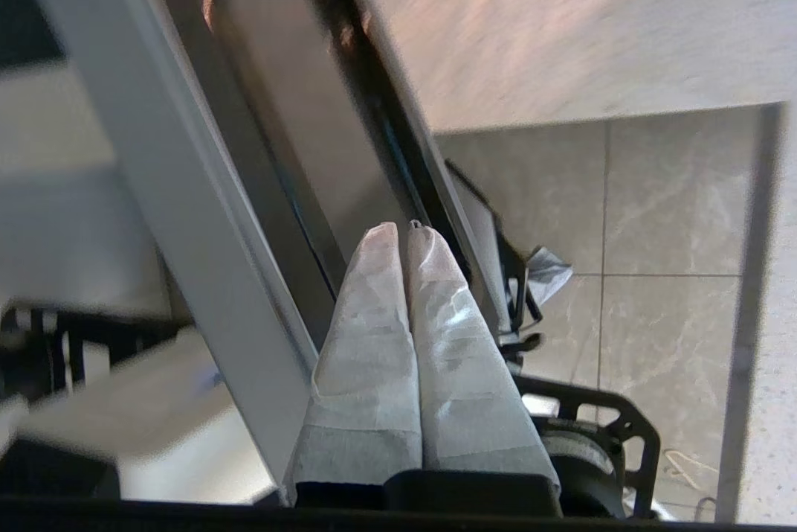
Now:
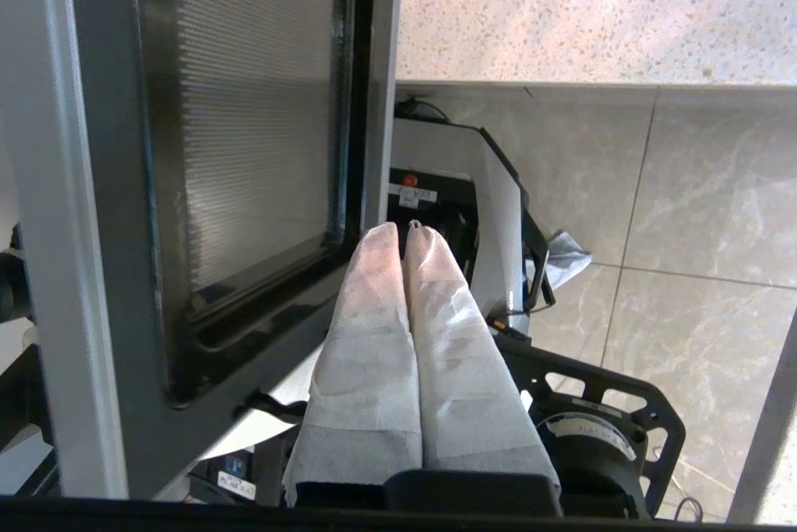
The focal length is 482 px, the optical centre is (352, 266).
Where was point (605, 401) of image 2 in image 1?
[580, 417]
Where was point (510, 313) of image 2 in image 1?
[499, 334]
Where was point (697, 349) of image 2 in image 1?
[689, 346]
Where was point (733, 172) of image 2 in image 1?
[692, 173]
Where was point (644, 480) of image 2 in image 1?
[628, 490]
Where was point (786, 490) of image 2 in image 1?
[758, 484]
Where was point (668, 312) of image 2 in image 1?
[654, 313]
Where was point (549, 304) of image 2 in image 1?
[536, 320]
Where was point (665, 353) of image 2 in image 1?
[659, 354]
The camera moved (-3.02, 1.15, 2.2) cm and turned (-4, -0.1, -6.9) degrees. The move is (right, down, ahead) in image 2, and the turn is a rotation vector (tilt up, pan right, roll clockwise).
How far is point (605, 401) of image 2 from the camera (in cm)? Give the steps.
In image 1: (580, 417)
Lens distortion: small
Without the rotation = (580, 417) rotated by (4, 0.1, 6.9) degrees = (559, 407)
Disparity in x = 559 - 605 = -46 px
Pixels from centre = 559 - 352 = 207 px
Depth = (focal length * move right - pixels from centre * move ahead) / disparity = (482 * (-3.02) - 207 * 2.2) / (-46) = (-1455.64 - 455.4) / (-46) = -1911.04 / (-46) = 41.5 cm
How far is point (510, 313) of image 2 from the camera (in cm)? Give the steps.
In image 1: (499, 334)
Lens distortion: small
Without the rotation = (499, 334) rotated by (4, 0.1, 6.9) degrees = (492, 317)
Disparity in x = 492 - 510 = -18 px
Pixels from centre = 492 - 352 = 140 px
Depth = (focal length * move right - pixels from centre * move ahead) / disparity = (482 * (-3.02) - 140 * 2.2) / (-18) = (-1455.64 - 308) / (-18) = -1763.64 / (-18) = 98.0 cm
